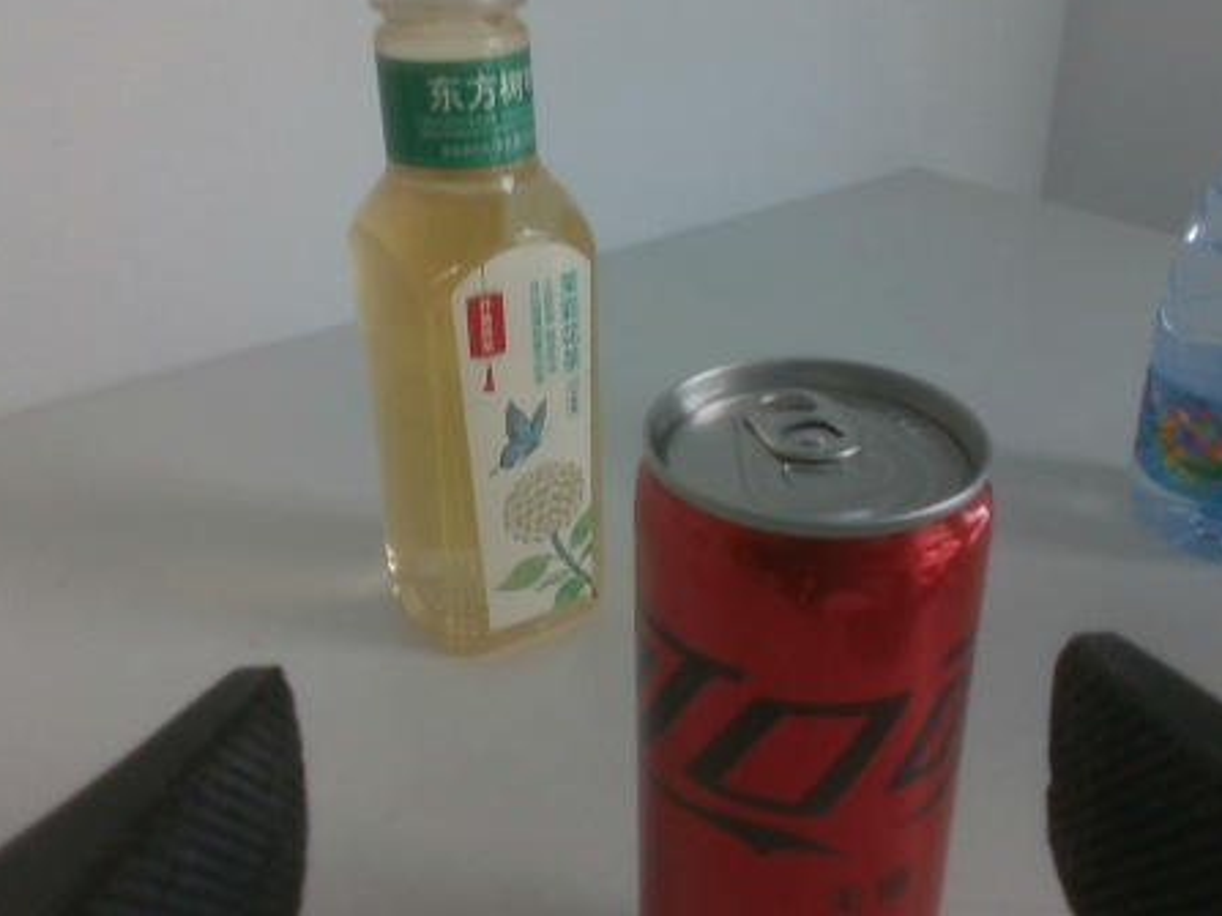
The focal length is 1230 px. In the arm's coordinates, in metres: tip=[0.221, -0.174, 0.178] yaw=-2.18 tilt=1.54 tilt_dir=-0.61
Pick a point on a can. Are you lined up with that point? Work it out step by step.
Can: pixel (810, 649)
Going straight down, the gripper lands: below the image
Error right in the image ≈ 0.020 m
Error up in the image ≈ 0.047 m
Image right, in the arm's axes = (cos(yaw), sin(yaw)) = (cos(-2.18), sin(-2.18)) = (-0.572, -0.820)
Image up, in the arm's axes = (-sin(yaw), cos(yaw)) = (0.820, -0.572)
Move = error right × image right + error up × image up = 0.020 × (-0.572, -0.820) + 0.047 × (0.820, -0.572) = (0.027, -0.043) m
Goal = tip + move = (0.221, -0.174) + (0.027, -0.043) = (0.248, -0.217) m
Distance to move = √(0.027² + (-0.043)²) = 0.051 m
Lined up (within 0.02 m)? 0.051 ≥ 0.02, so no
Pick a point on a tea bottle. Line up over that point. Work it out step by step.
Tea bottle: pixel (474, 343)
Going straight down, the gripper lands: below the image
Error right in the image ≈ -0.047 m
Error up in the image ≈ 0.215 m
Image right, in the arm's axes = (cos(yaw), sin(yaw)) = (cos(-2.18), sin(-2.18)) = (-0.572, -0.820)
Image up, in the arm's axes = (-sin(yaw), cos(yaw)) = (0.820, -0.572)
Move = error right × image right + error up × image up = -0.047 × (-0.572, -0.820) + 0.215 × (0.820, -0.572) = (0.203, -0.084) m
Goal = tip + move = (0.221, -0.174) + (0.203, -0.084) = (0.424, -0.258) m
Distance to move = √(0.203² + (-0.084)²) = 0.220 m
Lined up before moving (within 0.02 m)? 0.220 ≥ 0.02, so no
